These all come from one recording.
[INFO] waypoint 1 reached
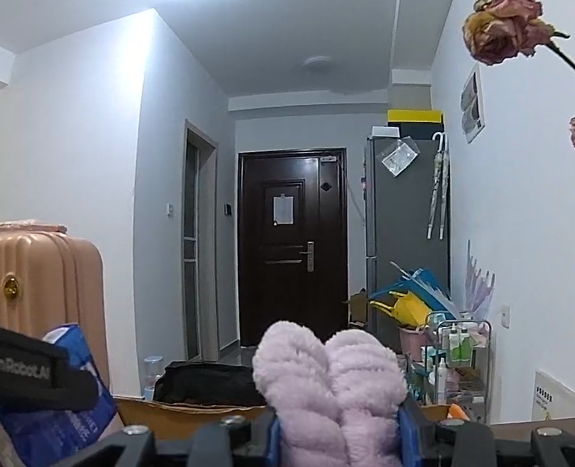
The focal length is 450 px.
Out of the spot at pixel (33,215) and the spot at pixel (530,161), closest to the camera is the spot at pixel (530,161).
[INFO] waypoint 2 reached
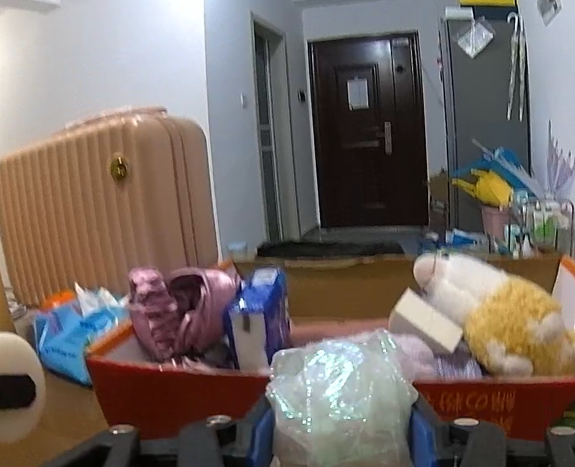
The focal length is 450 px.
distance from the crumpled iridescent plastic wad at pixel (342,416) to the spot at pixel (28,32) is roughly 4.2 m
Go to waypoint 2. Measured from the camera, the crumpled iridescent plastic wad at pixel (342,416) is 0.1 m away.
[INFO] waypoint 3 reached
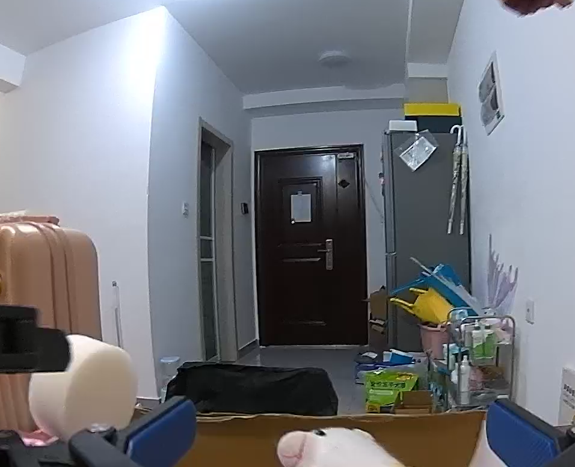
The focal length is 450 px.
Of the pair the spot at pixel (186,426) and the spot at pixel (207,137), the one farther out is the spot at pixel (207,137).
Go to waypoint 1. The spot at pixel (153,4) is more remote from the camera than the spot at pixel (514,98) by 1.3 m.
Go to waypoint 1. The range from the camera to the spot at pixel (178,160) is 3.5 m.
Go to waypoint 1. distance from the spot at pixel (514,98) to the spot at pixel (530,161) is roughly 0.3 m
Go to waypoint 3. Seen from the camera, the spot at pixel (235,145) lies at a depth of 4.5 m.
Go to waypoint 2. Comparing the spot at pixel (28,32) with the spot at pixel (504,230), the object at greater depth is the spot at pixel (28,32).
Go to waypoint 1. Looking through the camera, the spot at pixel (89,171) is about 2.8 m away.
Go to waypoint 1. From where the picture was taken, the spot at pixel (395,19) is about 2.9 m away.
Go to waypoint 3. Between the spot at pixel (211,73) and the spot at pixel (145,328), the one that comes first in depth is the spot at pixel (145,328).
